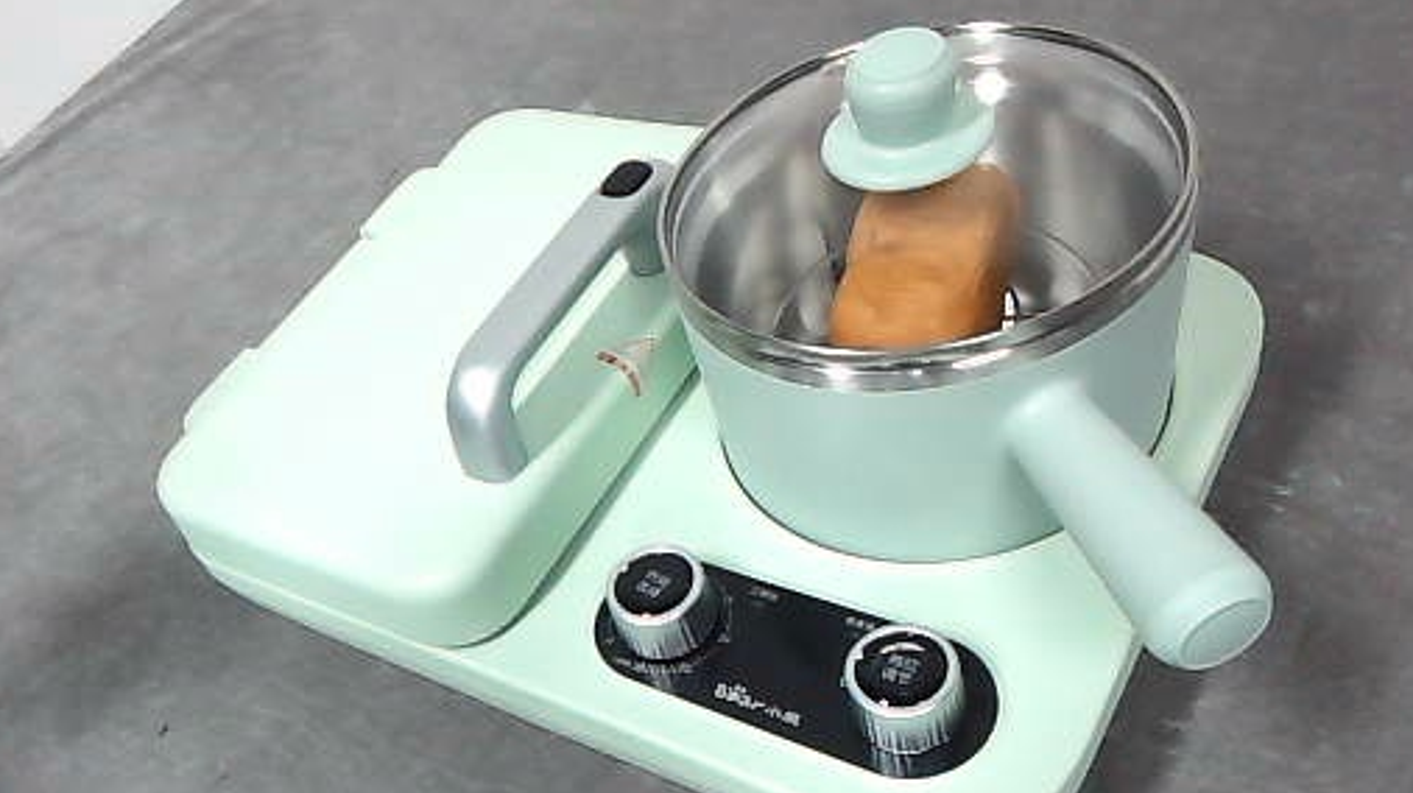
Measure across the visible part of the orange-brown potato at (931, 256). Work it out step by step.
True size ≈ 5.0 cm
Endpoints: (847, 256), (1012, 256)
Size in pixels = 1012 - 847 = 165 px
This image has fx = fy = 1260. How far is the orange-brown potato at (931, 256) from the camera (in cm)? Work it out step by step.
Depth = focal length × true size / size in pixels = 1260 × 5.0 / 165 = 38.2 cm
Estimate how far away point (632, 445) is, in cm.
46.3
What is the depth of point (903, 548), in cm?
40.2
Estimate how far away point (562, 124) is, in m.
0.56
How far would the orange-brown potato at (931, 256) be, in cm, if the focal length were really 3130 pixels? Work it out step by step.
Depth = focal length × true size / size in pixels = 3130 × 5.0 / 165 = 94.8 cm
